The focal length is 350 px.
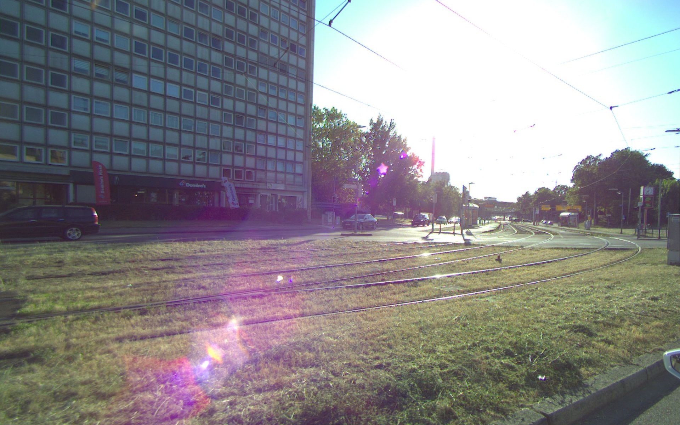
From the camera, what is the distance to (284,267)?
8.35 metres

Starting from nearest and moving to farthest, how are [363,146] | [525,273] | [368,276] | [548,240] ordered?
1. [368,276]
2. [525,273]
3. [548,240]
4. [363,146]

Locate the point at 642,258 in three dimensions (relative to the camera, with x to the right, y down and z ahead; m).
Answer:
(10.58, 1.48, 12.30)

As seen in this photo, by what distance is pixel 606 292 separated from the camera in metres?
6.37

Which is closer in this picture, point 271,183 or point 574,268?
point 574,268

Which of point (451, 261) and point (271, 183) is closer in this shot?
point (451, 261)

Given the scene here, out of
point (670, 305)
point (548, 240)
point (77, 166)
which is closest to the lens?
point (670, 305)

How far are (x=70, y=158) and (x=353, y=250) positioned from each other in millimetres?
28632

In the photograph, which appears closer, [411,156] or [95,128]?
[95,128]

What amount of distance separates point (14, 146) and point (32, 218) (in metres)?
17.9

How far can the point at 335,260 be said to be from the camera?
32.0 ft

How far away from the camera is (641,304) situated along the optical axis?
547 centimetres

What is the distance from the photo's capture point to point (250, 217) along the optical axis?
104 feet

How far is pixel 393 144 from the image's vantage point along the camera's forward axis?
180 ft

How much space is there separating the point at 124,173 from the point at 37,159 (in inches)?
235

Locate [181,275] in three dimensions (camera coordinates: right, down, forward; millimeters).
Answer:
(-3216, 1153, 6983)

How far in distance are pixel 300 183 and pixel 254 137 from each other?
868 cm

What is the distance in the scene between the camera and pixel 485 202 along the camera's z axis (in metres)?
55.8

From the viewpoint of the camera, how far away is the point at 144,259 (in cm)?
861

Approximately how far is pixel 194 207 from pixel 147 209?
3.43m

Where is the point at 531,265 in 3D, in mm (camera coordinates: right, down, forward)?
(5488, 1414, 10155)

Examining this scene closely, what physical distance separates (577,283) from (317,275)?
18.0 ft

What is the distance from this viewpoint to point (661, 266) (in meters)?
9.80
